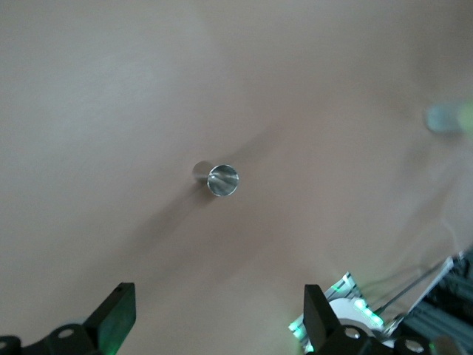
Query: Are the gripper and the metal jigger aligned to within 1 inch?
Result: No.
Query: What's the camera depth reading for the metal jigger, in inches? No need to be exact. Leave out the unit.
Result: 17
